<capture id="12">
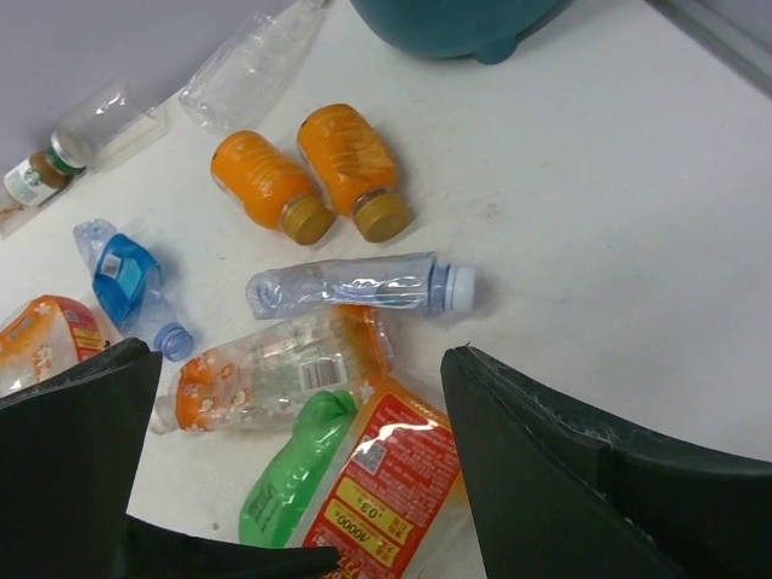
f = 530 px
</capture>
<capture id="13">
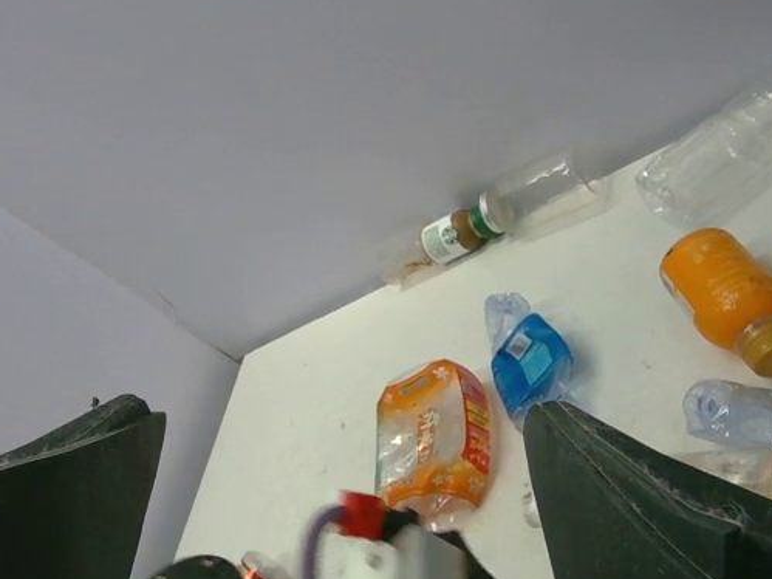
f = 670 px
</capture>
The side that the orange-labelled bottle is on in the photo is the right.
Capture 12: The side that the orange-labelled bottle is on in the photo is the left.
